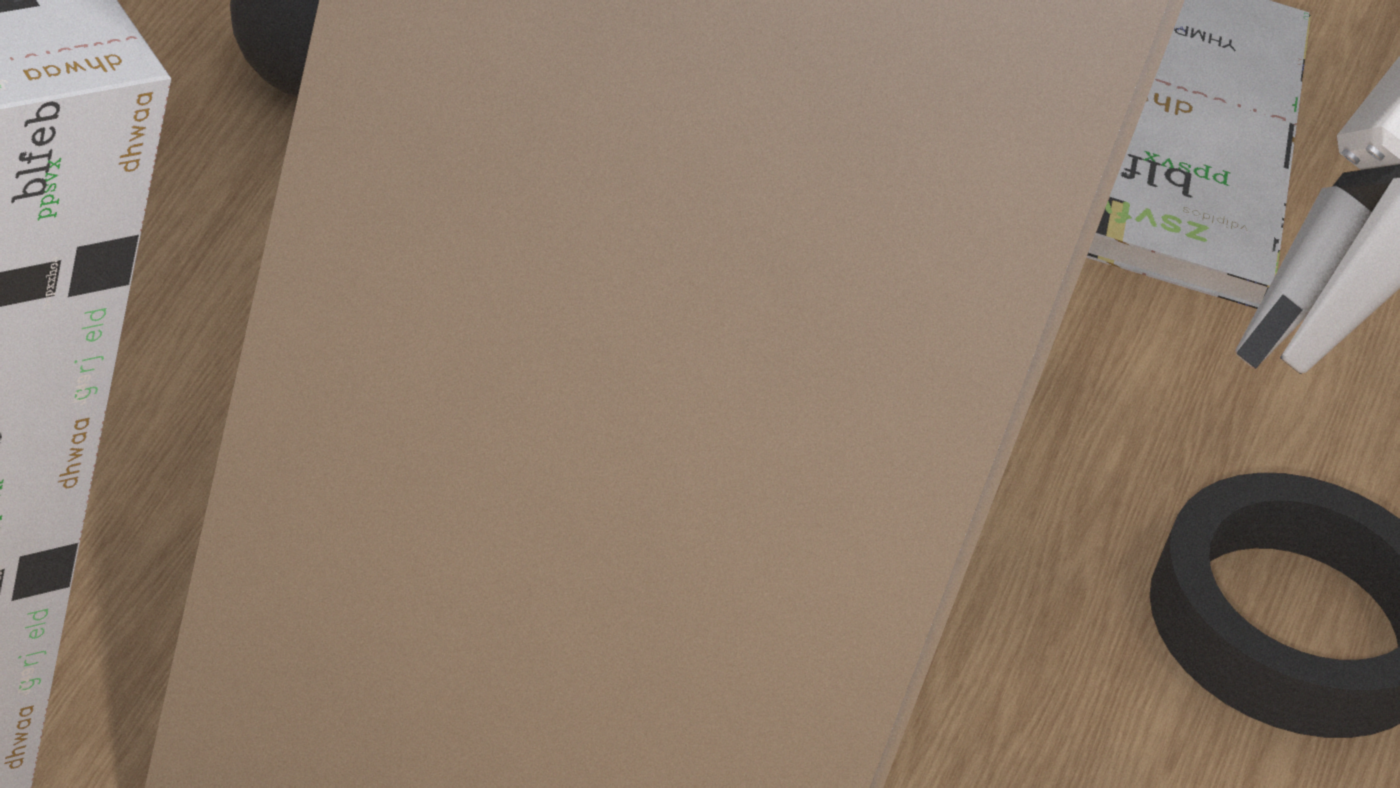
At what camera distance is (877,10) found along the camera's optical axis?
42.91 inches

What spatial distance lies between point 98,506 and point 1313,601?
42.5 centimetres

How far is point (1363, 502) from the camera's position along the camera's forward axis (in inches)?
62.24

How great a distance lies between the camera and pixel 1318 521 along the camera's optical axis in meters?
1.579

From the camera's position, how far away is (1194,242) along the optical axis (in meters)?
1.687

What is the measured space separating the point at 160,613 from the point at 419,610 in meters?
0.208

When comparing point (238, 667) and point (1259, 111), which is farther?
point (1259, 111)

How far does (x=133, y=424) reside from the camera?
4.926 ft

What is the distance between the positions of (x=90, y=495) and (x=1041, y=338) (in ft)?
1.447

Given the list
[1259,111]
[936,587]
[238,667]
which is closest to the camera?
[936,587]

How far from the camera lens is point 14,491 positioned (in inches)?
49.70

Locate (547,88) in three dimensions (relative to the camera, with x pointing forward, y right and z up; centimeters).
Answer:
(113.3, -3.8, 7.7)

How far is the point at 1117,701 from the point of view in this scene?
4.965 ft

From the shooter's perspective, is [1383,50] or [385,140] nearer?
[385,140]

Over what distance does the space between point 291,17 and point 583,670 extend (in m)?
0.425

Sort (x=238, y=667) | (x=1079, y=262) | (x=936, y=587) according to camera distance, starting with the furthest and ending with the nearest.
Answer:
(x=238, y=667) > (x=936, y=587) > (x=1079, y=262)

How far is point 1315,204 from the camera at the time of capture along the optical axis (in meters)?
1.167

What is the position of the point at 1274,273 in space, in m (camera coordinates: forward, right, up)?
(1.685, 0.215, 0.045)

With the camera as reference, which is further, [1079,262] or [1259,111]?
[1259,111]

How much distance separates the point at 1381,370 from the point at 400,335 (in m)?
0.585

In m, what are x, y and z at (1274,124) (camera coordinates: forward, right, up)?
(1.754, 0.224, 0.105)

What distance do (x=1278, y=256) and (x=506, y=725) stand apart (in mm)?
523

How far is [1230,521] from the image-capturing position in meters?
1.565
